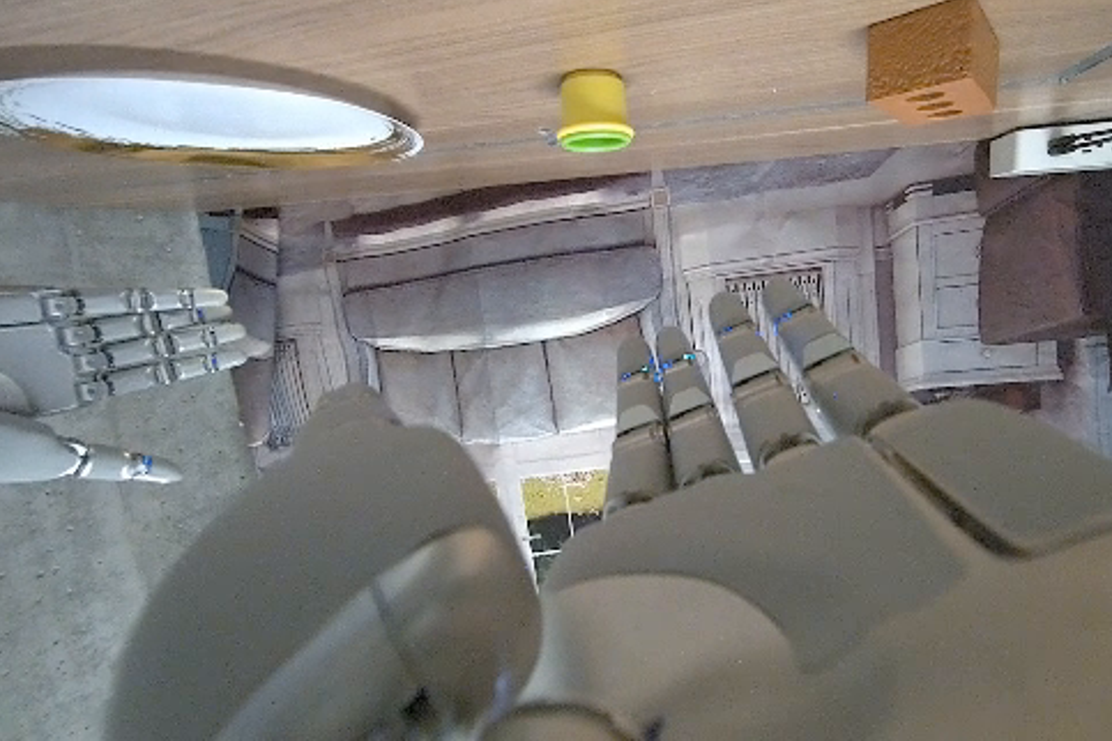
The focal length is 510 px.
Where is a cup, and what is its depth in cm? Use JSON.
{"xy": [595, 109], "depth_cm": 35.0}
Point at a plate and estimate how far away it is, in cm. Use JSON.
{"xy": [180, 113], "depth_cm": 37.1}
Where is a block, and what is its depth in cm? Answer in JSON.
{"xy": [931, 58], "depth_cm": 28.9}
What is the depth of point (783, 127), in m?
0.539
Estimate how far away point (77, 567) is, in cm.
77.5
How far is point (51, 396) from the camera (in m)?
0.389
